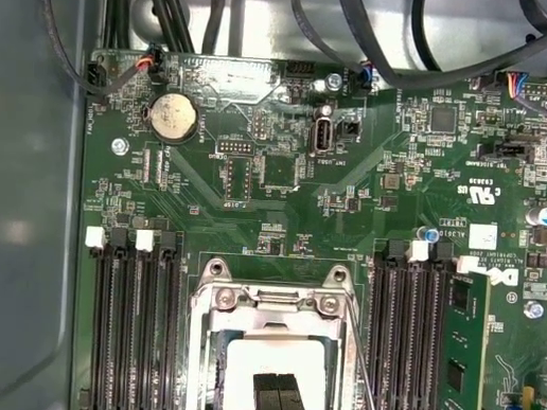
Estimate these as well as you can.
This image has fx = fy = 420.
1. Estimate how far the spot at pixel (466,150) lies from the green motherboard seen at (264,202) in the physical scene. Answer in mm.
97 mm.
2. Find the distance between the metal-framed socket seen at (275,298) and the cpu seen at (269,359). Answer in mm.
27 mm.
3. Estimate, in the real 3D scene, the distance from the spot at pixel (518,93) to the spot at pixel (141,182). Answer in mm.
167 mm.
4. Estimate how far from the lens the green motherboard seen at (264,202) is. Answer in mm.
191 mm.
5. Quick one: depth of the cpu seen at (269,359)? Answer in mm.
181 mm.
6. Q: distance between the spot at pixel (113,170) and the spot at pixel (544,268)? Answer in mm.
204 mm.
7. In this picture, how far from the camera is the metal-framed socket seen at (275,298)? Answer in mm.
184 mm.
